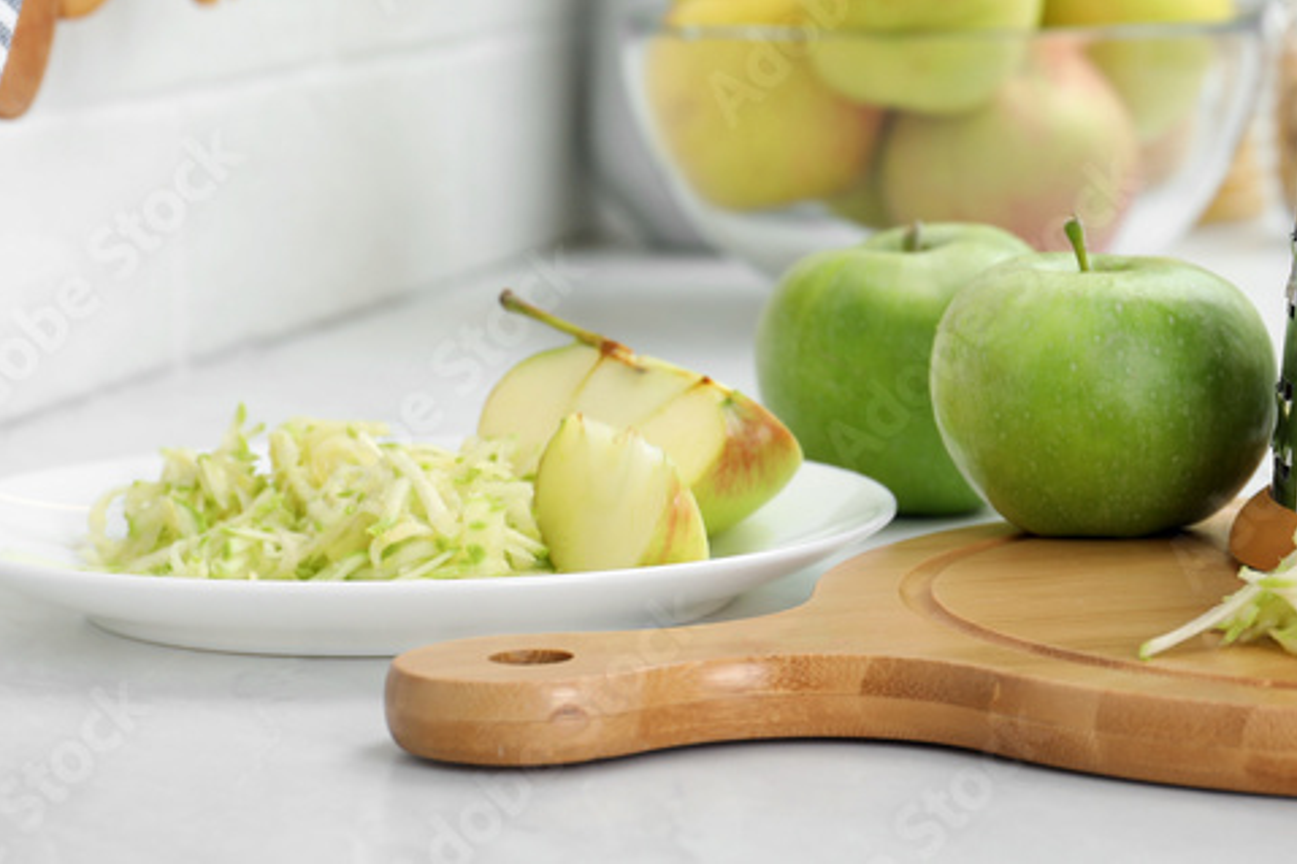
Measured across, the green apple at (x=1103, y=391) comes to 7.9 cm.
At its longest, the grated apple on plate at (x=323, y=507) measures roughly 9.6 cm.
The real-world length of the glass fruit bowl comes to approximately 19.3 cm.
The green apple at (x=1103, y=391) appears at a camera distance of 89.4 cm.
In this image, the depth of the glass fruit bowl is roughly 123.8 cm.
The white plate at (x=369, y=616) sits 83.6 cm from the camera.
